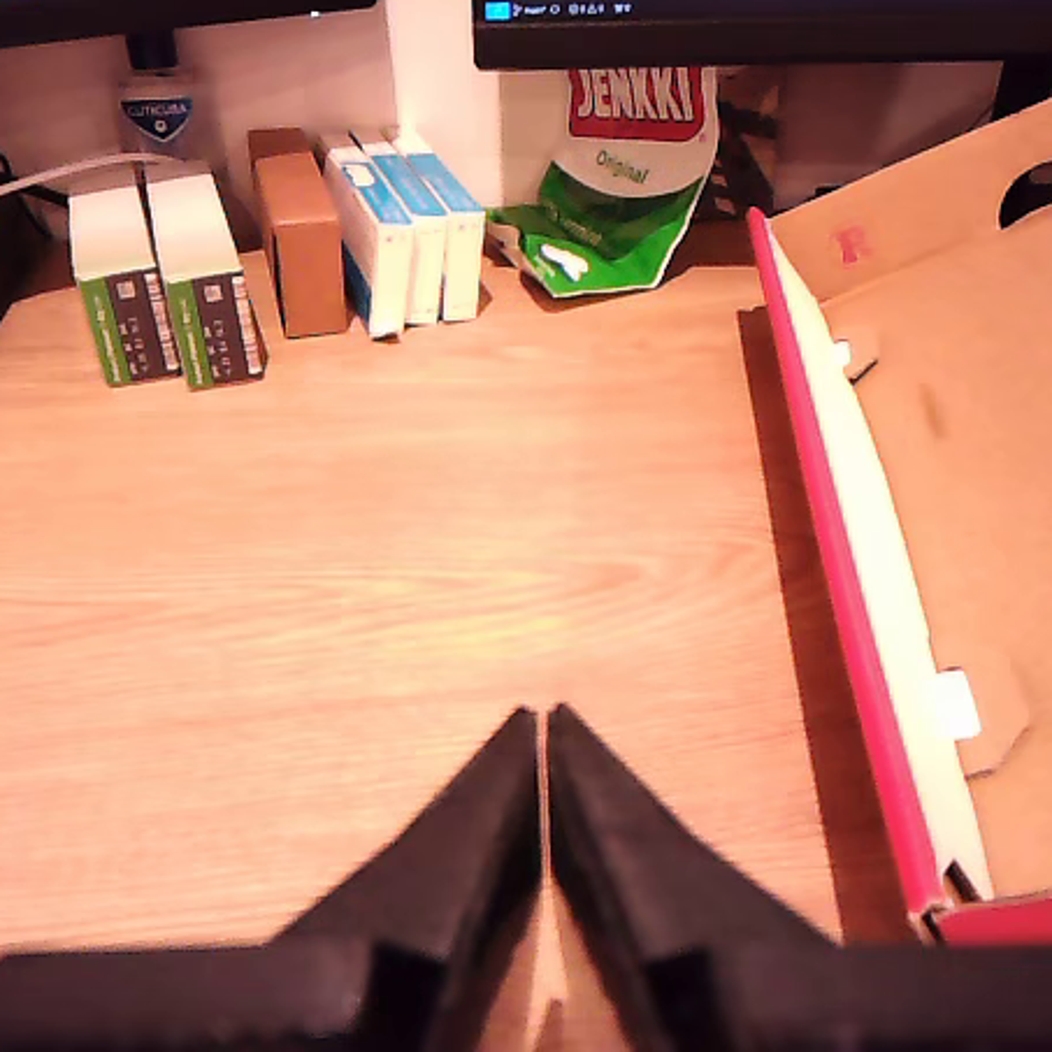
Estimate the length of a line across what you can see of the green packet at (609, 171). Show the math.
Actual span ≈ 8.1 cm
Opposite edges: (560, 148), (692, 211)
Apparent span = √((692 - 560)² + (211 - 148)²) = 146 px
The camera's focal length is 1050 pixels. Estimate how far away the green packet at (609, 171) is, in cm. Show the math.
Distance = focal length · actual span / apparent span = 1050 · 8.1 / 146 = 58.3 cm
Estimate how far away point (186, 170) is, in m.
0.545
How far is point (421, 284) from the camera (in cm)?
48.7
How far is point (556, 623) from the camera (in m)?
0.324
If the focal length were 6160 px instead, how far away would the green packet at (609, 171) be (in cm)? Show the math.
Distance = focal length · actual span / apparent span = 6160 · 8.1 / 146 = 341.8 cm
